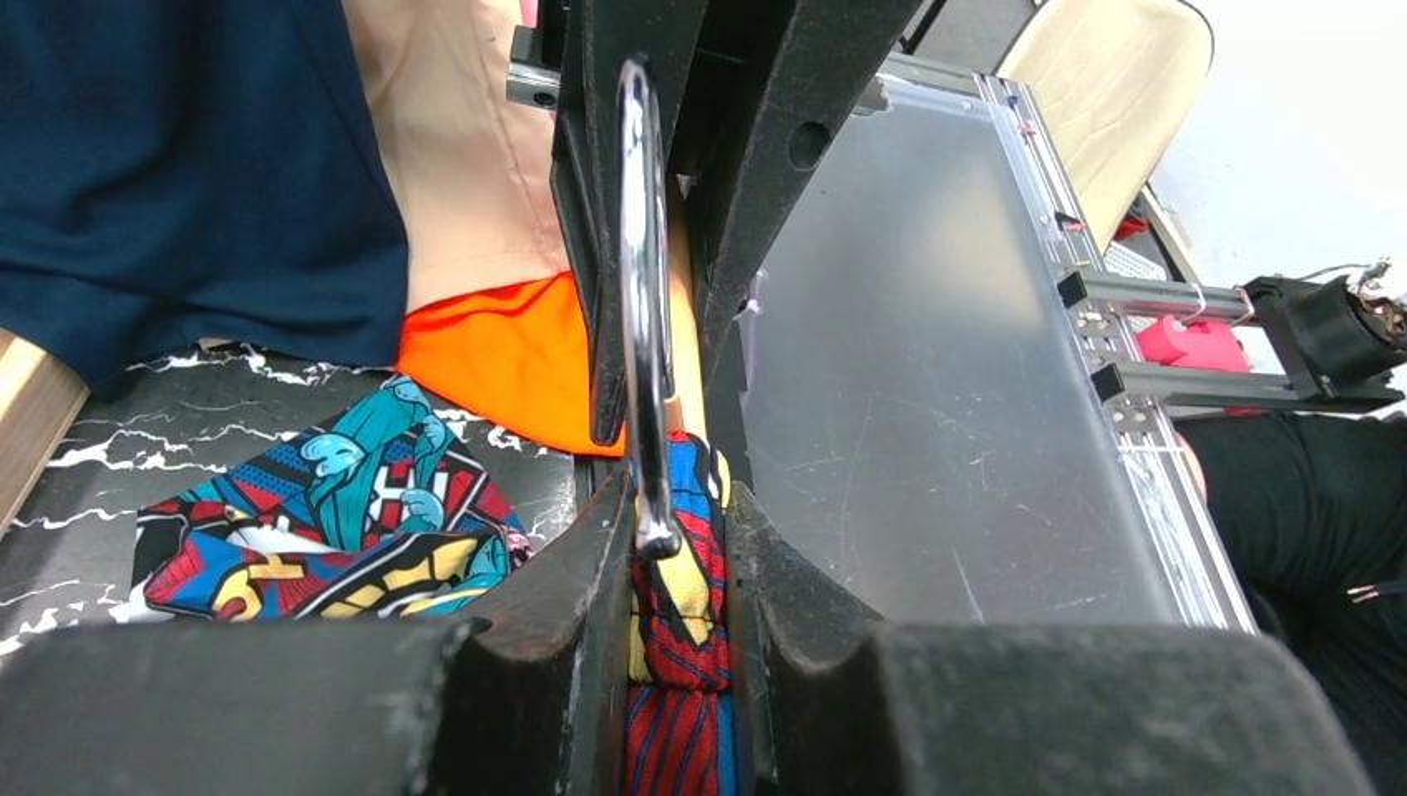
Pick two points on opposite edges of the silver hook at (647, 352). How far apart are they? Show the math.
Physical size ≈ 8.4 cm
Endpoints: (634, 60), (657, 557)
Apparent size = √((657 - 634)² + (557 - 60)²) = 498 px
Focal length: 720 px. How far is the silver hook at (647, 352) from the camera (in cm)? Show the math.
Distance = focal length · physical size / apparent size = 720 · 8.4 / 498 = 12.1 cm
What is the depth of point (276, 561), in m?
0.40
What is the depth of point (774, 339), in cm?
59.3
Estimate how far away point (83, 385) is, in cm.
40.4
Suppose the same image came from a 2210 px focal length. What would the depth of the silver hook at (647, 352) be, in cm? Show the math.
Distance = focal length · physical size / apparent size = 2210 · 8.4 / 498 = 37.3 cm
